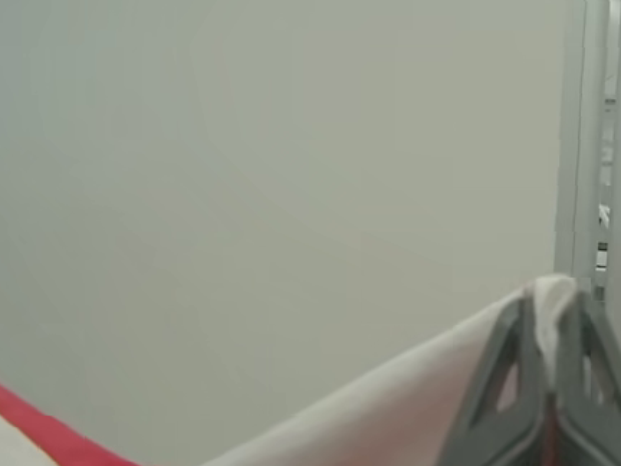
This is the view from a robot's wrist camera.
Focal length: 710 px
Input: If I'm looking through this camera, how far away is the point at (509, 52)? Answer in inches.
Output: 25.1
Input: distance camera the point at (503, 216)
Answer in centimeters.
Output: 64.1
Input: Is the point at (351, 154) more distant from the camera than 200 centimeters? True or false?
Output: False
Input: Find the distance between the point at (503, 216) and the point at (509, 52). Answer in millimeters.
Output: 151
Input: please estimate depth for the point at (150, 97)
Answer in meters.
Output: 0.974
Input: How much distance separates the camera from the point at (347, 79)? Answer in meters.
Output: 0.766
